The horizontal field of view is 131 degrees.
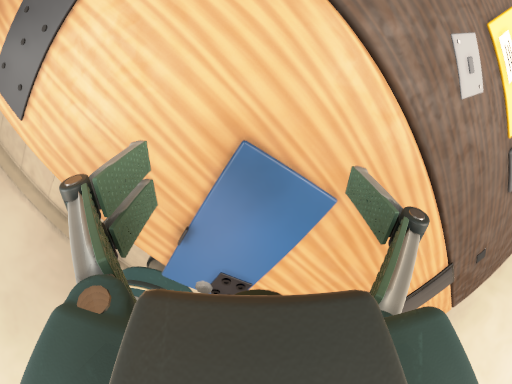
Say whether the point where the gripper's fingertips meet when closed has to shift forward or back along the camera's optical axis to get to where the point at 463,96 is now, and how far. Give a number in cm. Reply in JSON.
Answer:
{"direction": "forward", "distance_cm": 3.3}

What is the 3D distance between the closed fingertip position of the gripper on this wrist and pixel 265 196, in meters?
0.103

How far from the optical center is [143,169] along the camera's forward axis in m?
0.155

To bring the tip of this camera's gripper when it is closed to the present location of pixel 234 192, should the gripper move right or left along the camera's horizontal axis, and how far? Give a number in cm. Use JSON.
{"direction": "left", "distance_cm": 2.2}

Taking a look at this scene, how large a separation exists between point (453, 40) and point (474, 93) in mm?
95

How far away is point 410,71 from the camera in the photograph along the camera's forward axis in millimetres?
203

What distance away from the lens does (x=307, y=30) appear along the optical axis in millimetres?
187

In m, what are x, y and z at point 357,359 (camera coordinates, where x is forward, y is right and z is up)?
(0.016, 0.010, -0.017)

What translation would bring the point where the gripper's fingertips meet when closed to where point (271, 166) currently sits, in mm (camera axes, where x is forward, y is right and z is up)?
(81, 22, 17)

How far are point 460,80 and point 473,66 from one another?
4.2 cm

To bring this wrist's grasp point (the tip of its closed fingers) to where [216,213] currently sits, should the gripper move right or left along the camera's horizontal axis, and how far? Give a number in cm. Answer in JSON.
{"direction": "left", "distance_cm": 4.7}

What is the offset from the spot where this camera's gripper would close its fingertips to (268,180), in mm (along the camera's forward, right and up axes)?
(90, 19, 1)

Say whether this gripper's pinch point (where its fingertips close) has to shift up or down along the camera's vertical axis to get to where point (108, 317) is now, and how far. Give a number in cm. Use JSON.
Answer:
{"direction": "down", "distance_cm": 4.1}

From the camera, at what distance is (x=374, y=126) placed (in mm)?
241

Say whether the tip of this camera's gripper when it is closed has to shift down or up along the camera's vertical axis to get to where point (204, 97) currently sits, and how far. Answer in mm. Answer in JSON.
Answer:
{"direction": "up", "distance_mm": 89}

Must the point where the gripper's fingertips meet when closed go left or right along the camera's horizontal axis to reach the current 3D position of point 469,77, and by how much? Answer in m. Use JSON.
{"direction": "right", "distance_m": 0.325}

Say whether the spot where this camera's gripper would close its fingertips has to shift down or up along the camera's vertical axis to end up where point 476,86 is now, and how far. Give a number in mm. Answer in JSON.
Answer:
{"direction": "up", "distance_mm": 152}

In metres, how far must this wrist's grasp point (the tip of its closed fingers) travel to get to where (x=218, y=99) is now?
0.105

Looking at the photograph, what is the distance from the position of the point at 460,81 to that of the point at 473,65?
0.145 ft

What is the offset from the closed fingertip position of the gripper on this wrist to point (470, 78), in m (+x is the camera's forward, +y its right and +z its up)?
(0.017, 0.328, 0.159)
